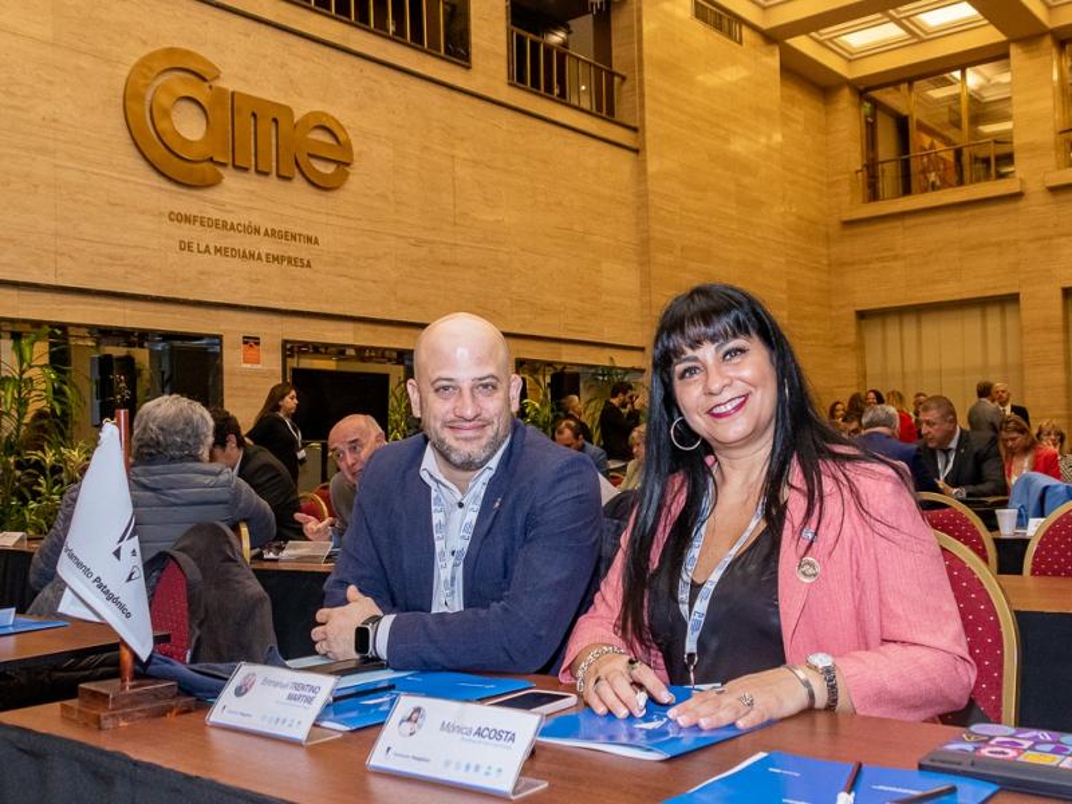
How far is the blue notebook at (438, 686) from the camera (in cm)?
178.9
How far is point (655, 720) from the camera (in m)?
1.499
